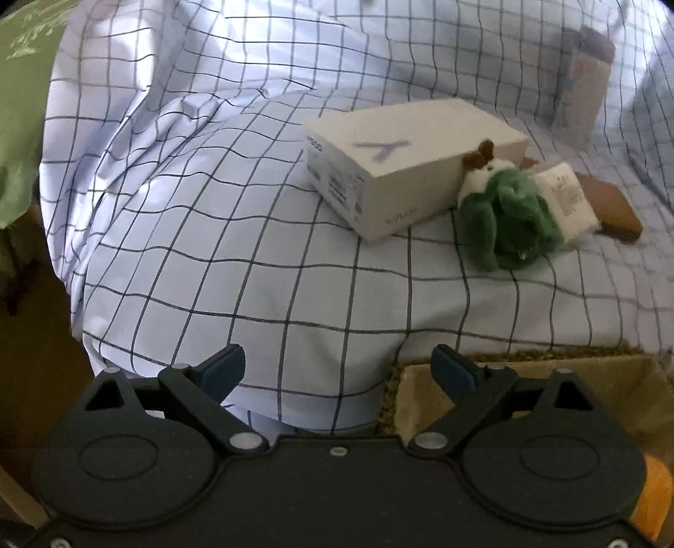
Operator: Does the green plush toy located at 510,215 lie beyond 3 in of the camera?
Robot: yes
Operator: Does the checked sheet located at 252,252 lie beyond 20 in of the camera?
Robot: no
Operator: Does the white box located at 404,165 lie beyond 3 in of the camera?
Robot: yes
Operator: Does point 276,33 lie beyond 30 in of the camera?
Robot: no
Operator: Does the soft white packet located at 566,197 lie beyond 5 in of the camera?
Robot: yes
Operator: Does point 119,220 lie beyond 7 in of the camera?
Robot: yes
